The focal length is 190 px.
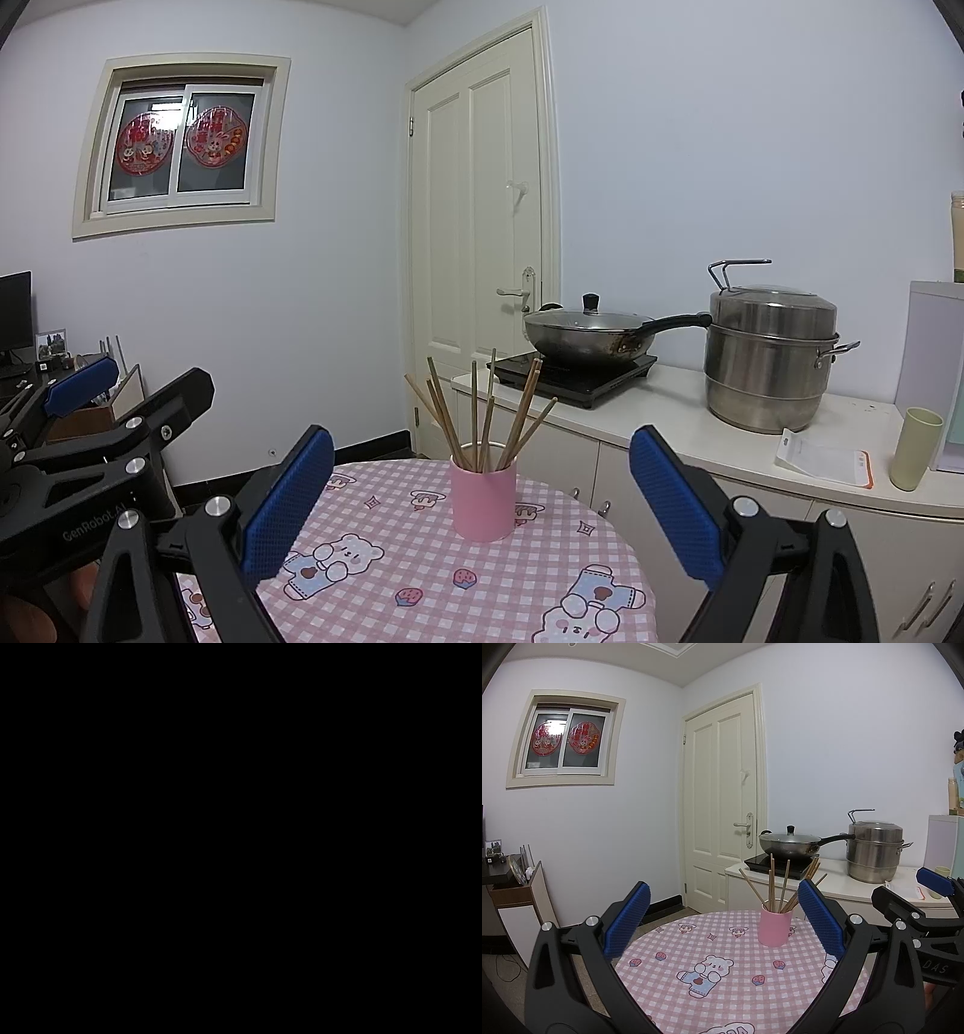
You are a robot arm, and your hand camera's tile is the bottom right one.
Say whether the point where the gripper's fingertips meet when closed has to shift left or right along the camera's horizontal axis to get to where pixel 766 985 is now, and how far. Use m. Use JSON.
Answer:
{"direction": "right", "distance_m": 0.083}

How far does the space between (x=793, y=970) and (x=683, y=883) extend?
1.719 m

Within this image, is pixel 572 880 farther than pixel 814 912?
Yes

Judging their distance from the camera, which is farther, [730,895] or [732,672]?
[732,672]

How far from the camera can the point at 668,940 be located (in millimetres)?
413

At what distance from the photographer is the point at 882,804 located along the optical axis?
0.741 m

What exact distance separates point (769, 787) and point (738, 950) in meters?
1.028

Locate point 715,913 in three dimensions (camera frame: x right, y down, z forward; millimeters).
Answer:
(-34, 283, 579)

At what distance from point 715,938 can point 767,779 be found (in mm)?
1036

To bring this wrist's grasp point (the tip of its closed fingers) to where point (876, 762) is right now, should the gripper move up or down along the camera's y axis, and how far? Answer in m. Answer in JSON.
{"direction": "up", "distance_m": 0.403}

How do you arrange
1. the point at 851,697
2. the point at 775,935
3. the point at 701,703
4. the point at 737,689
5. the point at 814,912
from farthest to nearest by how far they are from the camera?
1. the point at 701,703
2. the point at 737,689
3. the point at 851,697
4. the point at 775,935
5. the point at 814,912

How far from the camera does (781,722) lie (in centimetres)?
108.5

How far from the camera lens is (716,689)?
1.427 m

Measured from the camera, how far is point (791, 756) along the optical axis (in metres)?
1.076

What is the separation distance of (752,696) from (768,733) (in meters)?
0.396

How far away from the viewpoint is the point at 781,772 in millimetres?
1132

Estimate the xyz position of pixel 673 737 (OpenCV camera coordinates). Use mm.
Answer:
(-543, -969, 1760)

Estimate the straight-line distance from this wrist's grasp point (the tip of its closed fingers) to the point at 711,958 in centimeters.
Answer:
35.3

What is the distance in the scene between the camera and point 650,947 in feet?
1.224

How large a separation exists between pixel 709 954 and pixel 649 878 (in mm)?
1475

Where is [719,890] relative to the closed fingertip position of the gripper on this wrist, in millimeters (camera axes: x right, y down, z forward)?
(-50, 510, 1447)

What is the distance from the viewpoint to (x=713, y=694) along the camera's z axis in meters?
1.453

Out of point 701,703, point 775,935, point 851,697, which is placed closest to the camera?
point 775,935

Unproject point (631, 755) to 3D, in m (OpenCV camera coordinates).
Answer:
(-0.848, -0.663, 1.443)

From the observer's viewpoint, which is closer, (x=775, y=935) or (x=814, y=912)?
(x=814, y=912)

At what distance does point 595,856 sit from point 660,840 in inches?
26.21

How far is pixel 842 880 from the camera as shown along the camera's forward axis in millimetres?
628
